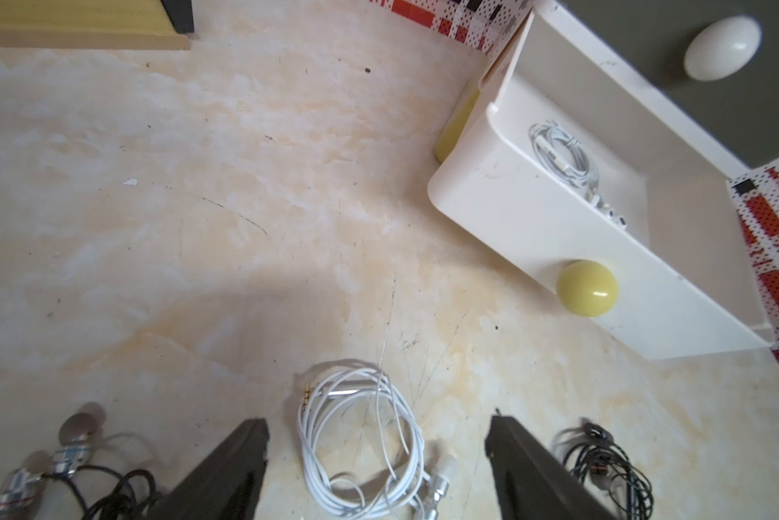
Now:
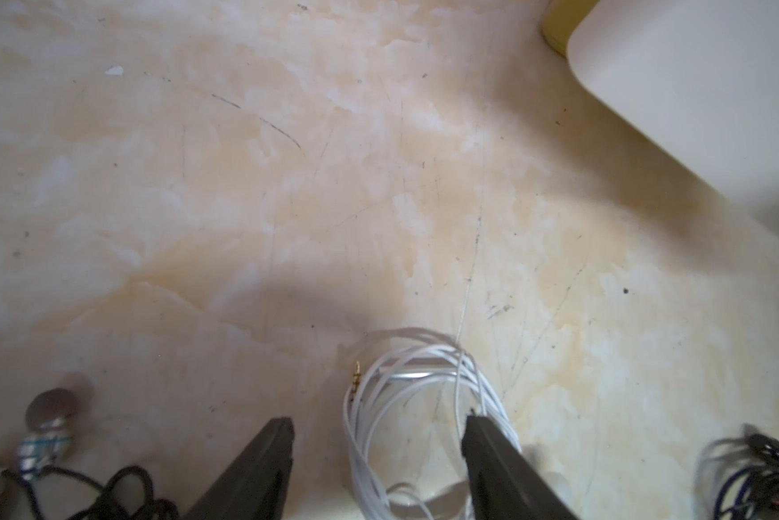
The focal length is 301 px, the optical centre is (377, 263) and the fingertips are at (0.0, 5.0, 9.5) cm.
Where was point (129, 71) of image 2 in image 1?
[141, 182]
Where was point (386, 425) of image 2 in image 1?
[328, 430]
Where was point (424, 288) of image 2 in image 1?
[356, 330]
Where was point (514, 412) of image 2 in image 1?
[421, 416]
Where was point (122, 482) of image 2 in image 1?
[130, 481]
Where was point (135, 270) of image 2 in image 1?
[141, 324]
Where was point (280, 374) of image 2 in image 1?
[250, 396]
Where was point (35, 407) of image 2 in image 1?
[66, 426]
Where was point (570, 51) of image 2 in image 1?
[429, 188]
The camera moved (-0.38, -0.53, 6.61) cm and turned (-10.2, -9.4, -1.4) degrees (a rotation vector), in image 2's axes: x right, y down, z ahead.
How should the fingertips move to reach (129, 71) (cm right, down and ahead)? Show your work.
Match in image 1: (141, 182)
Lens distortion: small
Corrected for the turn = (141, 182) rotated by (10.2, 9.4, 1.4) degrees = (203, 128)
Parallax in x = 203 − 129 = 74 px
Pixels from centre = 203 − 377 = -174 px
Depth = (focal length × move right − pixels from centre × move ahead) / parallax = (301 × (-0.38) − (-174) × 6.61) / 74 = (-114.38 − (-1150.14)) / 74 = 1035.76 / 74 = 14.0 cm
Right of the camera ≈ -11.6 cm
Down from the camera ≈ -8.4 cm
From the fingertips = (right, down, depth) − fingertips = (-11.6, -8.4, 14.0) − (0.0, 5.0, 9.5) = (-11.6, -13.4, 4.5) cm
If I closed now, would that point be between the fingertips? no
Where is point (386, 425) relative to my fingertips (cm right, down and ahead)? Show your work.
Match in image 1: (328, 430)
Lens distortion: small
Corrected for the turn = (328, 430) rotated by (10.2, 9.4, 1.4) degrees = (377, 363)
Parallax in y = 363 − 425 = -62 px
Pixels from centre = 363 − 263 = 100 px
Depth = (focal length × move down − pixels from centre × move ahead) / parallax = (301 × (-0.53) − 100 × 6.61) / (-62) = (-159.53 − 661) / (-62) = -820.53 / (-62) = 13.2 cm
Right of the camera ≈ 0.4 cm
Down from the camera ≈ 6.7 cm
From the fingertips = (right, down, depth) − fingertips = (0.4, 6.7, 13.2) − (0.0, 5.0, 9.5) = (0.4, 1.7, 3.7) cm
If I closed now, would that point be between the fingertips? no
